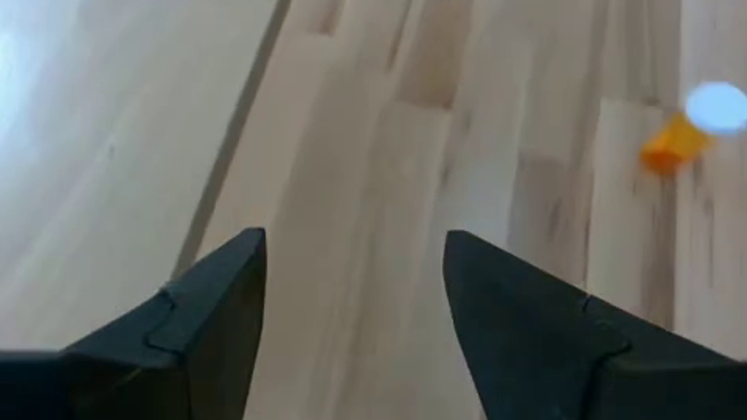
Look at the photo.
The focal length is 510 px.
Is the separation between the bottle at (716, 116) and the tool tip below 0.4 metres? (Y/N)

Y

